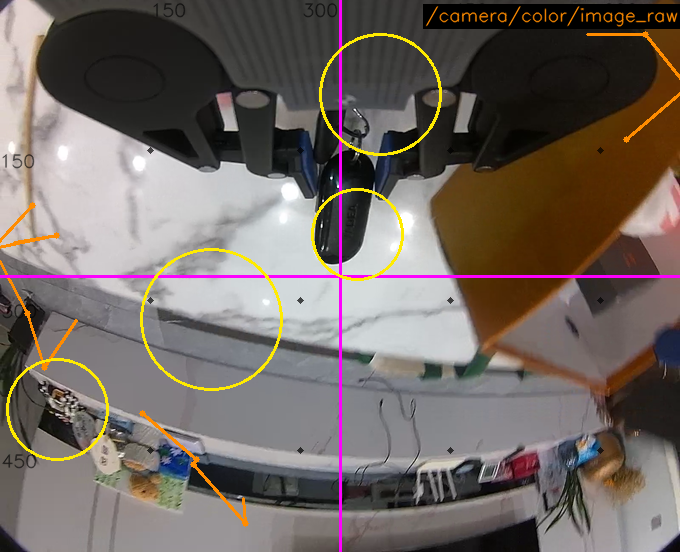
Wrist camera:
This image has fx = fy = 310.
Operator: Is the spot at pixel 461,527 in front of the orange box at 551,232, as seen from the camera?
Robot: no
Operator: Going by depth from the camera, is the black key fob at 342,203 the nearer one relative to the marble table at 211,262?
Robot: yes
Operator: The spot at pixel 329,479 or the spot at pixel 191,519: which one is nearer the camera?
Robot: spot at pixel 191,519
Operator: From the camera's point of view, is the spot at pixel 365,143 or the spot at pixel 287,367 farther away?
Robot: spot at pixel 287,367
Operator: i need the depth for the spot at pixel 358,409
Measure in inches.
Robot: 45.1
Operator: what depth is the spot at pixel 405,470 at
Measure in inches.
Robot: 44.5
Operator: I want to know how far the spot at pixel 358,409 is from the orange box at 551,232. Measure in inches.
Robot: 46.4
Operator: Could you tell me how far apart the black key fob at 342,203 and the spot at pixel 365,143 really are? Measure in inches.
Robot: 2.7
